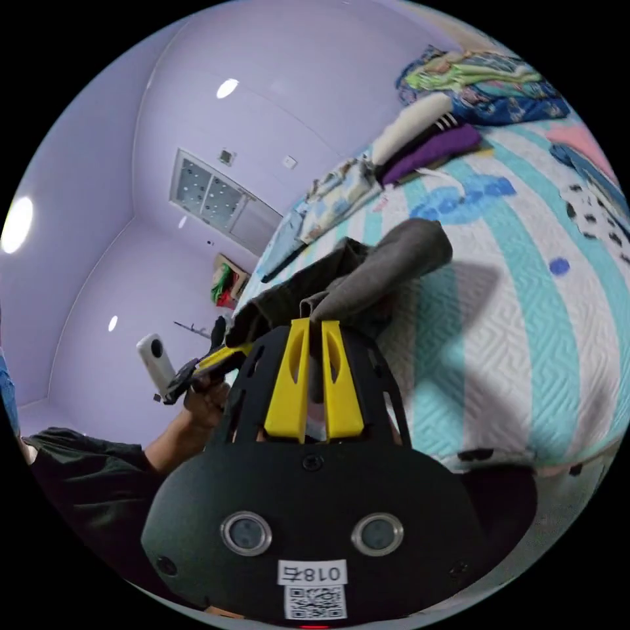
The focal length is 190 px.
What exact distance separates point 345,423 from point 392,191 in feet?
2.302

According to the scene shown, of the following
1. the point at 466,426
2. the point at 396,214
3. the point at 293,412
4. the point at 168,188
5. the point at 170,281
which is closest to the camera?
the point at 293,412

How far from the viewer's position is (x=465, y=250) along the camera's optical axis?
24.5cm

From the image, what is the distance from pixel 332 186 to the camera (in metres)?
0.645

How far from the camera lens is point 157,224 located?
225.8cm

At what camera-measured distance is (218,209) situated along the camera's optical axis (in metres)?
1.983

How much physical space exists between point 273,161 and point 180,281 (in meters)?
2.253

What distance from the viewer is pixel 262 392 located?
2.83 inches

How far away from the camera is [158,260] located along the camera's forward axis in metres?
2.311

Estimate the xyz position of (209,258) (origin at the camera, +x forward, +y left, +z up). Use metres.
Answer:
(2.813, 1.791, 1.070)

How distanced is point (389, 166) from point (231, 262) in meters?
2.778

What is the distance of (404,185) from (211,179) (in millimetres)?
2208

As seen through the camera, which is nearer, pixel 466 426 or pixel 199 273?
pixel 466 426

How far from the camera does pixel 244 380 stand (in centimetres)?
7.6

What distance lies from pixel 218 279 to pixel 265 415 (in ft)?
9.920

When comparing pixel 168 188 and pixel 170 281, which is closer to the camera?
pixel 168 188

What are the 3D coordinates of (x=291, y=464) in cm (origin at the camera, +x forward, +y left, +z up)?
(4.4, 0.6, -4.1)

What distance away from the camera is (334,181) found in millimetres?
628

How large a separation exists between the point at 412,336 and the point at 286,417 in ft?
0.838

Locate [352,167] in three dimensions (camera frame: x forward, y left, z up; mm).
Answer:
(570, -154, 596)

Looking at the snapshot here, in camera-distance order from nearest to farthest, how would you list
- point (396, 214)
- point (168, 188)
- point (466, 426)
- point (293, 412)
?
point (293, 412)
point (466, 426)
point (396, 214)
point (168, 188)

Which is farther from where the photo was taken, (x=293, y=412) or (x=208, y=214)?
(x=208, y=214)

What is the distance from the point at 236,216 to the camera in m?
2.054
